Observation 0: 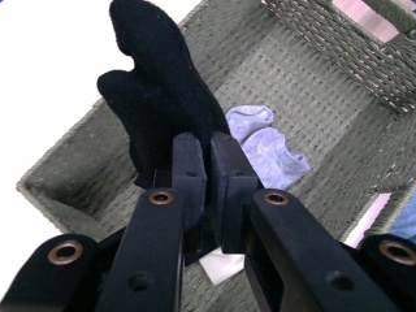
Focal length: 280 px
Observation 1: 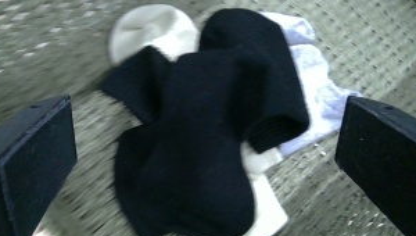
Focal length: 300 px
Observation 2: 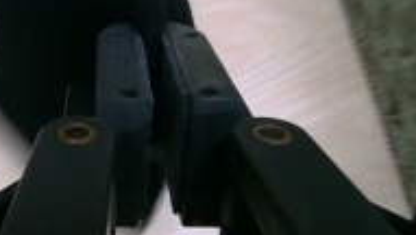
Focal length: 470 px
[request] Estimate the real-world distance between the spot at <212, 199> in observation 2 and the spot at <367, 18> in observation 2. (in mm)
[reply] 154 millimetres
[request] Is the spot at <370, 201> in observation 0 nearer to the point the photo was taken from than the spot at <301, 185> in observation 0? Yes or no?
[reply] yes
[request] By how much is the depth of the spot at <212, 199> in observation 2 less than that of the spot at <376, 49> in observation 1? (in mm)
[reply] 204 millimetres
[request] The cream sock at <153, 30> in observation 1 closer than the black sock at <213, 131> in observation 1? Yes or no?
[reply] no
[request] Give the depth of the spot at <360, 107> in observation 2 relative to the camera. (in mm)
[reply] 237 millimetres
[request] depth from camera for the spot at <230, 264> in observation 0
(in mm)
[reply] 327 millimetres
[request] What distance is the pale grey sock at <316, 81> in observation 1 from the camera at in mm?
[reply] 247 millimetres
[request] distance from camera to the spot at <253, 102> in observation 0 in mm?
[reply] 383 millimetres
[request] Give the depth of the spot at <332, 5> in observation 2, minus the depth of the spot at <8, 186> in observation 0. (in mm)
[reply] -99 millimetres
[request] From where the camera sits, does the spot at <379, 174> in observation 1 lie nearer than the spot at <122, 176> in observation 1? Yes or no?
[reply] yes
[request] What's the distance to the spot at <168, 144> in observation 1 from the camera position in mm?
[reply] 203 millimetres
